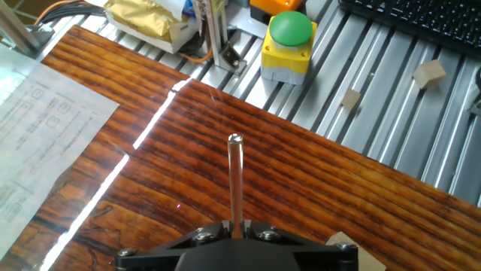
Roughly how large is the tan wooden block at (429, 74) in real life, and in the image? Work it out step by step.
Actual size ≈ 3.9 cm
Endpoints: (423, 64), (436, 85)
Size in pixels = √((436 - 423)² + (85 - 64)²) = 25 px
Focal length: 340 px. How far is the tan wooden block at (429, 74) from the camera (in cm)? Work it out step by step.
Distance from the camera = focal length · actual size / size in pixels = 340 · 3.9 / 25 = 53.0 cm
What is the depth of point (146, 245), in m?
0.44
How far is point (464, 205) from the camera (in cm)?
45.4
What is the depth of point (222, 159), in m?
0.48
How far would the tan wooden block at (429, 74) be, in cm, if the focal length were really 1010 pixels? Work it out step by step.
Distance from the camera = focal length · actual size / size in pixels = 1010 · 3.9 / 25 = 157.6 cm
